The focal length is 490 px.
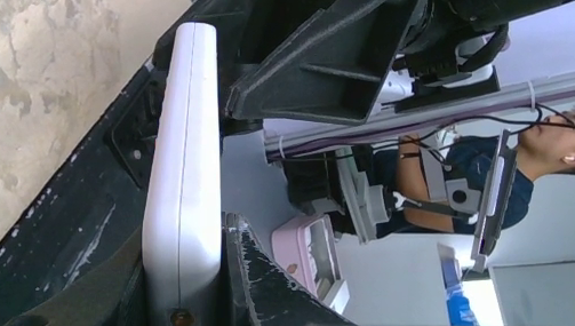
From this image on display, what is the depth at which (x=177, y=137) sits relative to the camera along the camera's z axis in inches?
4.77

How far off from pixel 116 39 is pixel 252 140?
354 mm

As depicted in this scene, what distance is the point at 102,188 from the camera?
0.425 metres

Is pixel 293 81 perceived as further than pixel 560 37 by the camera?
No

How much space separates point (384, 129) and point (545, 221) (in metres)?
2.577

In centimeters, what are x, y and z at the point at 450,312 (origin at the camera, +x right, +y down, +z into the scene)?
(93.1, 86.5, 302.9)

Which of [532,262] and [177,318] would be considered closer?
[177,318]

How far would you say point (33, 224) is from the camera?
0.344m

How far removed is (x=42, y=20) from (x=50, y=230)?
17.9 cm

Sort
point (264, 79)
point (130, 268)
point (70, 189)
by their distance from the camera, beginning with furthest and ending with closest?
point (70, 189), point (264, 79), point (130, 268)

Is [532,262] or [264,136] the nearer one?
[264,136]

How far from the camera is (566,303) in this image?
304.8 centimetres

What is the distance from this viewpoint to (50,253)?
356 millimetres

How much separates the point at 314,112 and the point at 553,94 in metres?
0.654

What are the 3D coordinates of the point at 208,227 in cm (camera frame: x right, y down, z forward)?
(-1.7, 1.3, 10.1)

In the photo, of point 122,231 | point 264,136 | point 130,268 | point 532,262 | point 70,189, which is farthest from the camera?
point 532,262

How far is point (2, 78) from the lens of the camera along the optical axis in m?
0.340

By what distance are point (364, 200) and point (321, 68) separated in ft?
4.388

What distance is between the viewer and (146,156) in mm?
496

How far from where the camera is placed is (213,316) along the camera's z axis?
10.7 centimetres

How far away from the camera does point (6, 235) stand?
32.4cm

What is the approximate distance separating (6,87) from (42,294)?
15.6cm

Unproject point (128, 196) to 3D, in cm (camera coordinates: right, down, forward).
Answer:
(-15.3, 3.2, 45.8)
